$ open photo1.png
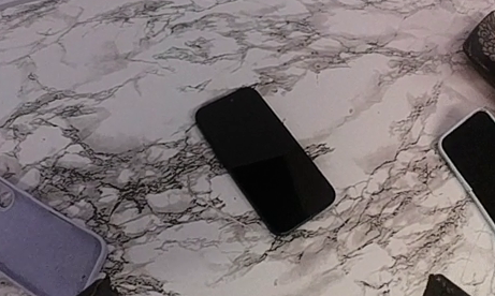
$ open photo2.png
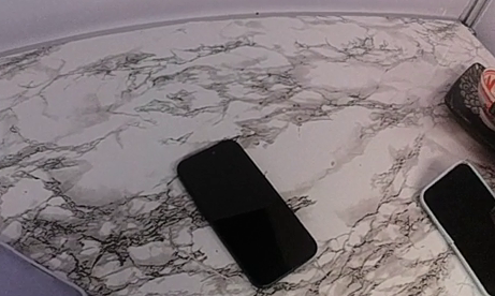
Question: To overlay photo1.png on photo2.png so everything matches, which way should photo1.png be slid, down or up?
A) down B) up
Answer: A

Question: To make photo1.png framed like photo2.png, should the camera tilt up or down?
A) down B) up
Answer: B

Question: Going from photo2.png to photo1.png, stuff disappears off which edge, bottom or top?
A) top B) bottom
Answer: A

